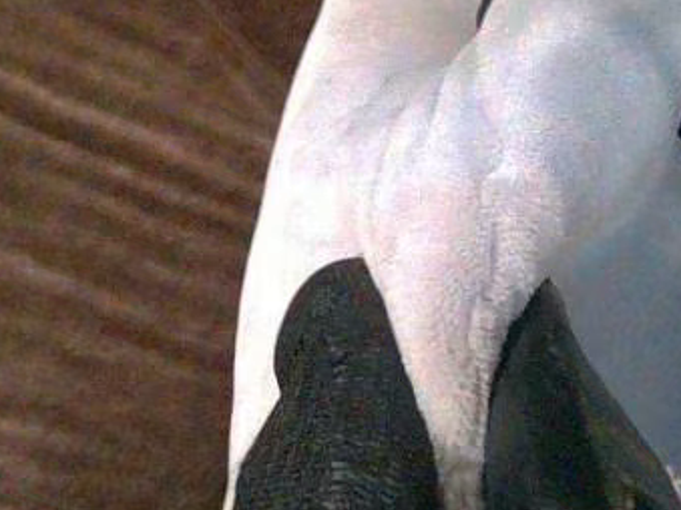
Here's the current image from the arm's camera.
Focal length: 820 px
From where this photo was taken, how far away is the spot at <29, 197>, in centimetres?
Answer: 50.3
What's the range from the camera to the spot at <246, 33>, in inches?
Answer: 18.9
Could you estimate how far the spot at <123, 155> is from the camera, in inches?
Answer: 19.9
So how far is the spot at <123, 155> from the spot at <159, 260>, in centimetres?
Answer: 7.3
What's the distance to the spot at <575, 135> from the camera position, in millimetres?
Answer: 79
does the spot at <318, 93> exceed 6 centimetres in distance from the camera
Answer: Yes.
